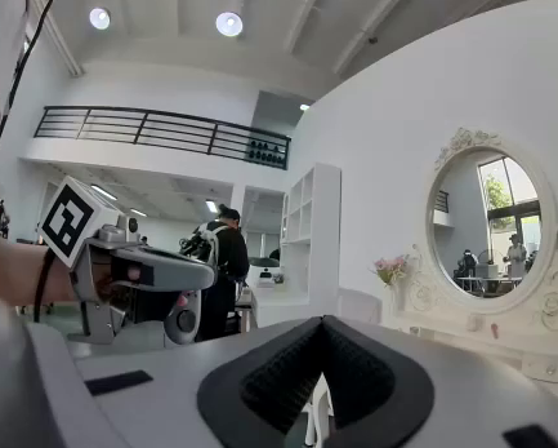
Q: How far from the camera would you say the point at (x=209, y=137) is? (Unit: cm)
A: 378.7 centimeters
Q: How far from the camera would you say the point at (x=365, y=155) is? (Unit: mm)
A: 1273 millimeters
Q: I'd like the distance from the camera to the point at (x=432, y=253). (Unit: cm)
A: 67.5 centimeters
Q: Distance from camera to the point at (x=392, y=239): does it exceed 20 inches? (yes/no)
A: Yes
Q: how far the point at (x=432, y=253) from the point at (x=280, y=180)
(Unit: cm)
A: 342.2 centimeters
